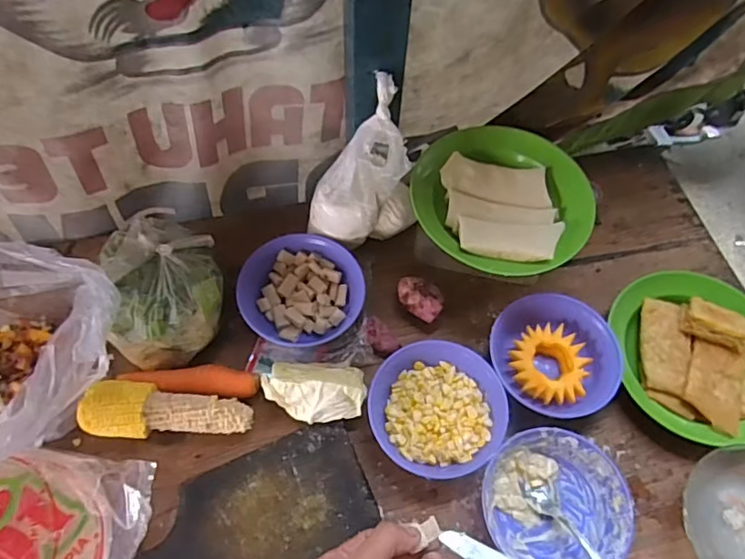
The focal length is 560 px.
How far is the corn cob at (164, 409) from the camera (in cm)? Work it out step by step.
Endpoints: (76, 407), (253, 418)
Actual size ≈ 18.8 cm
Size in the image = sqrt((253 - 76)^2 + (418 - 407)^2) = 177 px
Depth = focal length * actual size / size in the image = 560 * 18.8 / 177 = 59.5 cm
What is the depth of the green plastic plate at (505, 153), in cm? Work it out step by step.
Endpoints: (411, 200), (595, 200)
Actual size ≈ 22.0 cm
Size in the image = 595 - 411 = 184 px
Depth = focal length * actual size / size in the image = 560 * 22.0 / 184 = 67.0 cm
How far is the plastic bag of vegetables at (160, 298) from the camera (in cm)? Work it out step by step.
Endpoints: (160, 207), (160, 369)
Actual size ≈ 18.1 cm
Size in the image = 369 - 207 = 162 px
Depth = focal length * actual size / size in the image = 560 * 18.1 / 162 = 62.6 cm
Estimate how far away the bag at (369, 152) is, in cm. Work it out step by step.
Endpoints: (392, 76), (310, 232)
Actual size ≈ 20.6 cm
Size in the image = sqrt((392 - 310)^2 + (232 - 76)^2) = 176 px
Depth = focal length * actual size / size in the image = 560 * 20.6 / 176 = 65.5 cm
